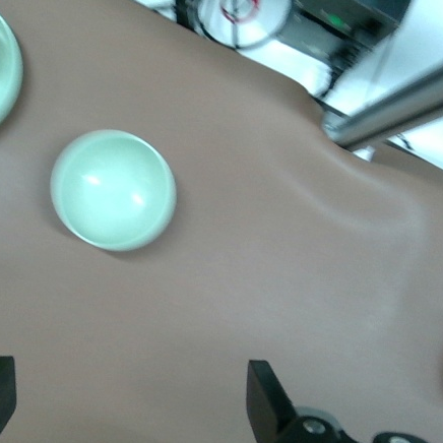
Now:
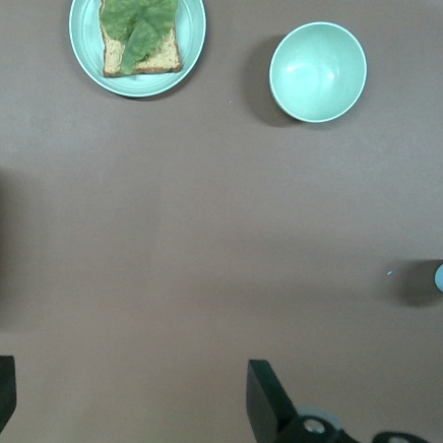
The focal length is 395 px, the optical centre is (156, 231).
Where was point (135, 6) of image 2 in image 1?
out of view
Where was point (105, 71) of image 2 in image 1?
out of view
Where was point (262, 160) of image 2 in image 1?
[34, 269]
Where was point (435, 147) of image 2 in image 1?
[238, 323]
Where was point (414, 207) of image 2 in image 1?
[197, 387]
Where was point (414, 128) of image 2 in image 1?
[220, 293]
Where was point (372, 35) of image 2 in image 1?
[201, 176]
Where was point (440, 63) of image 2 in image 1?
[263, 233]
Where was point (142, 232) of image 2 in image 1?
out of view
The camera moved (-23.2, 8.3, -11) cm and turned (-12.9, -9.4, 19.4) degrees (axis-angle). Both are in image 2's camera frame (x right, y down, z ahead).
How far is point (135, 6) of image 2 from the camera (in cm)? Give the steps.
Same point in image 1: out of view, so can't triangulate
Depth by eye ≈ 55.8 cm
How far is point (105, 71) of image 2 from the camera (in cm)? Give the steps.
Same point in image 1: out of view, so can't triangulate
Depth by eye ≈ 57.9 cm
